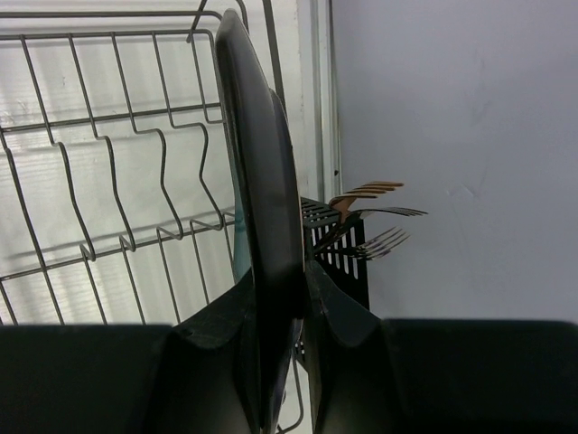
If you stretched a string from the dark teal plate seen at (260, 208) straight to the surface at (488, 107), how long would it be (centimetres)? 23.7
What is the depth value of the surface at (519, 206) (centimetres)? 24.9
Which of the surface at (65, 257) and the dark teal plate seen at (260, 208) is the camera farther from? surface at (65, 257)
